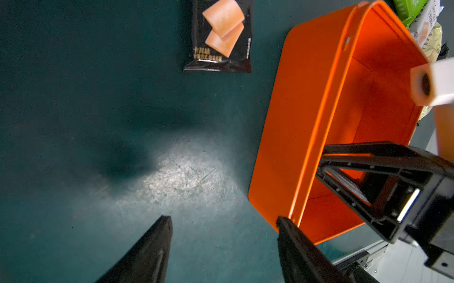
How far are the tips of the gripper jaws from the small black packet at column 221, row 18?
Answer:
Approx. 0.122 m
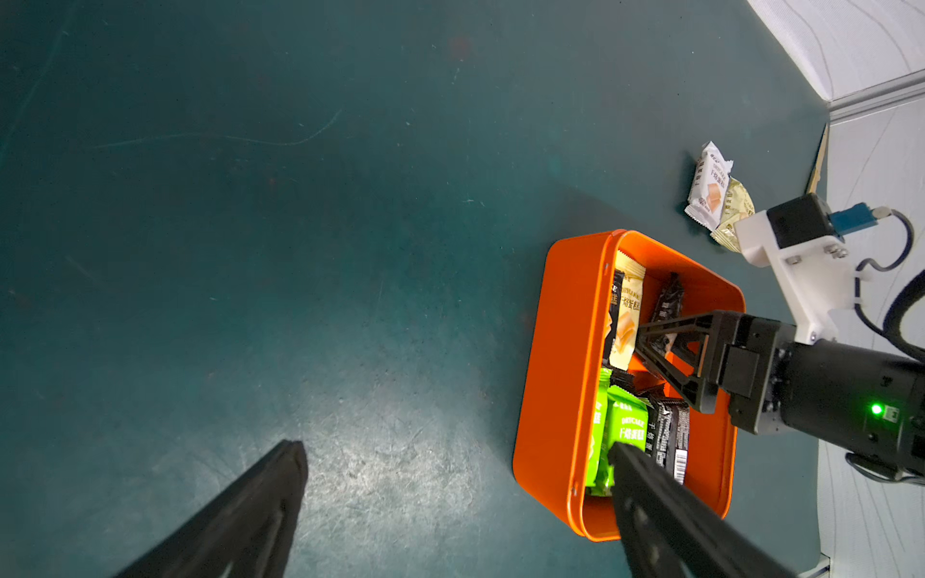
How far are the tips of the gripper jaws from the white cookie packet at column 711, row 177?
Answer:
Approx. 0.396 m
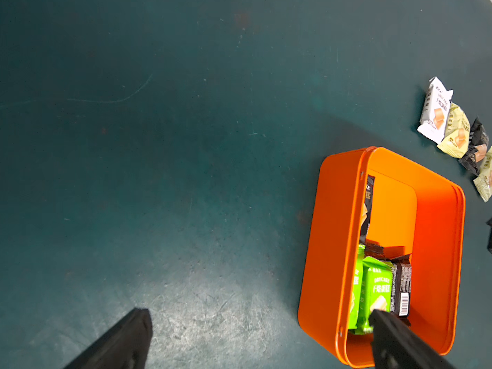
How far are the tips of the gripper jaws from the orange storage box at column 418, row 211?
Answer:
Approx. 0.313 m
